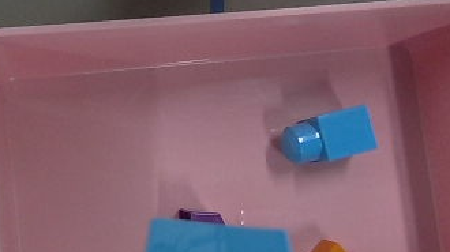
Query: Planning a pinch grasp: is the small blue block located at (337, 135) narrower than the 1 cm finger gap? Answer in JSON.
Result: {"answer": false}
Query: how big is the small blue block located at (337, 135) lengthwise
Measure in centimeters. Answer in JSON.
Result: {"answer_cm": 6.2}
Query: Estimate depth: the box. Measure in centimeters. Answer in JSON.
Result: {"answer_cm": 42.7}
